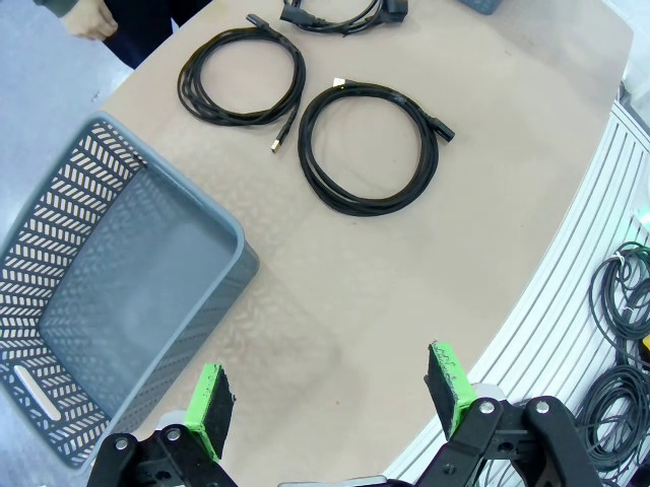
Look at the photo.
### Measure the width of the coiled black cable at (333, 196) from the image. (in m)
0.167 meters

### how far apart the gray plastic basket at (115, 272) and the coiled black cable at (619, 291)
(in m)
0.823 meters

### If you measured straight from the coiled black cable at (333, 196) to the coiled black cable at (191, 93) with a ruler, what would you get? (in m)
0.231 meters

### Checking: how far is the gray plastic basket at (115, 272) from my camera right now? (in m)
0.400 meters

